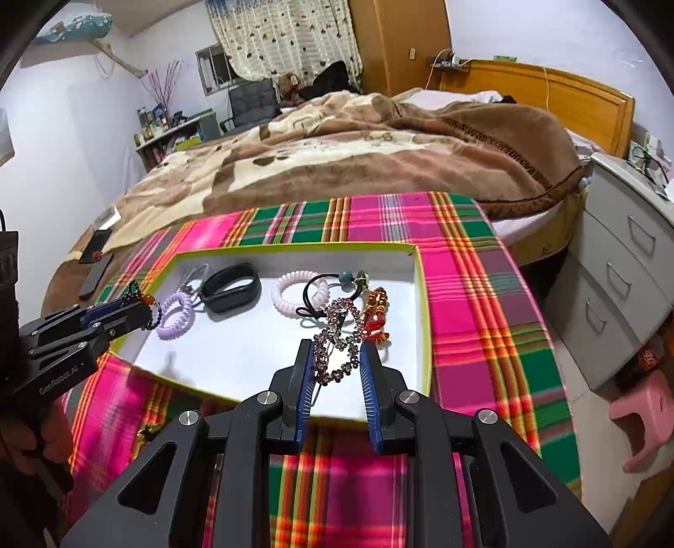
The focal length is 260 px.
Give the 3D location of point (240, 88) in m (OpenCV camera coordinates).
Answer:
(-0.892, -1.818, 1.807)

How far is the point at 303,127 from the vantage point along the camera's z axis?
3.362ft

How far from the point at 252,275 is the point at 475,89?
1.719m

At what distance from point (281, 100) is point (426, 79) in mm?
1325

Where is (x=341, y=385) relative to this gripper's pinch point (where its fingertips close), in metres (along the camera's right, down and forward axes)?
(0.003, 0.036, 0.043)

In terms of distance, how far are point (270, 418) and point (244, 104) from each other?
8.661 feet

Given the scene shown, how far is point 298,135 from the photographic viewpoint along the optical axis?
36.60 inches

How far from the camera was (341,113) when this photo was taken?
3.331ft

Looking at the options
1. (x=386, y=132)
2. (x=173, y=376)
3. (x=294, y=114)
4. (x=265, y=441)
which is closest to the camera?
(x=265, y=441)

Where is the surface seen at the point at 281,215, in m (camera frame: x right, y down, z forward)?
(-0.077, -0.096, 0.357)

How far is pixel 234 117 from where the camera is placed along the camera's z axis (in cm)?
196.8

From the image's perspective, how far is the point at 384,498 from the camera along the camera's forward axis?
113 millimetres

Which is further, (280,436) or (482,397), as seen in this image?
(482,397)

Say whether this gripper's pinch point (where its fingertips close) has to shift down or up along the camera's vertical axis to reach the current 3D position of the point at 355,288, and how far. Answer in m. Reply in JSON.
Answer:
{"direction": "up", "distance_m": 0.032}

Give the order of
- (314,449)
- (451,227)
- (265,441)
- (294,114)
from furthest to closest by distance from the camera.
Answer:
1. (294,114)
2. (451,227)
3. (314,449)
4. (265,441)

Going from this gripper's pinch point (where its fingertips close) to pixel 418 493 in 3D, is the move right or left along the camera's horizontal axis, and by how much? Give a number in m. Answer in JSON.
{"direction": "right", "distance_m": 0.018}

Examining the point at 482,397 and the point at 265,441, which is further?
the point at 482,397

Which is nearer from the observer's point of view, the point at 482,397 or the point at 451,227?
the point at 482,397

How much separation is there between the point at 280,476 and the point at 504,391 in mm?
163

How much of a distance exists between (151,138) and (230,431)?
274.9 centimetres

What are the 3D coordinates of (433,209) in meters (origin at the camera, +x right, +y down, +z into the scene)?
(0.130, -0.097, 0.316)

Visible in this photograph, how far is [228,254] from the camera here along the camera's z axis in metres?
0.265

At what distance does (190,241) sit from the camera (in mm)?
360

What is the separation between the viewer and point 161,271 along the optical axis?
0.844ft

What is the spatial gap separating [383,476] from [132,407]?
227mm

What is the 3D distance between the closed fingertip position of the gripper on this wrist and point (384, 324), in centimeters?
7.2

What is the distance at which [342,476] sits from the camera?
127 millimetres
